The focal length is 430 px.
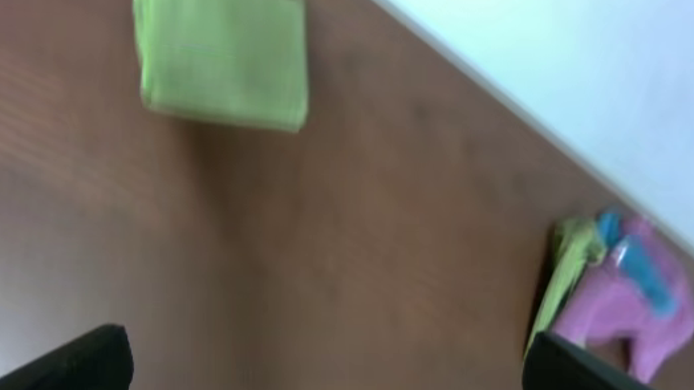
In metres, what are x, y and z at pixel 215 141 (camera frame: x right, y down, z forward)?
(-0.123, -0.050, 0.397)

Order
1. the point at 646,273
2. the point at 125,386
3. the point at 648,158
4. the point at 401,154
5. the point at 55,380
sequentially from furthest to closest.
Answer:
the point at 648,158 → the point at 646,273 → the point at 401,154 → the point at 125,386 → the point at 55,380

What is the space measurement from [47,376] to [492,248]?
576mm

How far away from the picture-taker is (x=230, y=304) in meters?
0.390

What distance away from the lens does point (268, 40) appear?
41.2 cm

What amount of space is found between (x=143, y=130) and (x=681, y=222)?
98.2 cm

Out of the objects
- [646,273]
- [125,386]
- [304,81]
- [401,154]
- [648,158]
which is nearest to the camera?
[125,386]

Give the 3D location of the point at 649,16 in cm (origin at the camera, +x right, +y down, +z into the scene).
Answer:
(34.3, -20.3, 50.6)

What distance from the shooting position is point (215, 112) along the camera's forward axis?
1.306ft

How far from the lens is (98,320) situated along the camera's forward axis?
33.1 centimetres

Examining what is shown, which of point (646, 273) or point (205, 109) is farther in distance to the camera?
point (646, 273)

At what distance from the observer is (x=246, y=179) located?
0.409 metres

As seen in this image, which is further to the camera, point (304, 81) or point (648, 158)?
point (648, 158)

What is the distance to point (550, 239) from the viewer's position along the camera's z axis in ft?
2.156

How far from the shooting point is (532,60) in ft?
1.937

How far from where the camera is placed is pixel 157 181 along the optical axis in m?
0.365

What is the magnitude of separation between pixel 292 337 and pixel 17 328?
0.746 feet

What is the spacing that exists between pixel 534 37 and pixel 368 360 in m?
0.444

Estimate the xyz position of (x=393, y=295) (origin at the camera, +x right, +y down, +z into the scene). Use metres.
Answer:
(0.052, 0.113, 0.490)

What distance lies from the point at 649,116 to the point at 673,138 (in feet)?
0.232

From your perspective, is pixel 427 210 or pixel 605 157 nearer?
pixel 427 210

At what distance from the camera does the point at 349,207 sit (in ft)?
1.541

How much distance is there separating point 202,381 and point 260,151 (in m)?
0.217
